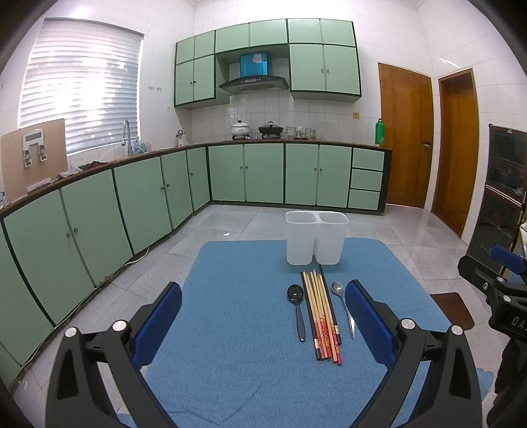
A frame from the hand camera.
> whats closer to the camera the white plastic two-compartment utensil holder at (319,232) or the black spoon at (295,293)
the black spoon
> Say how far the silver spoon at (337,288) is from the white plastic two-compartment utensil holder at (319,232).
13.9 cm
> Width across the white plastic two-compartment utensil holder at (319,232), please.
14.3 cm
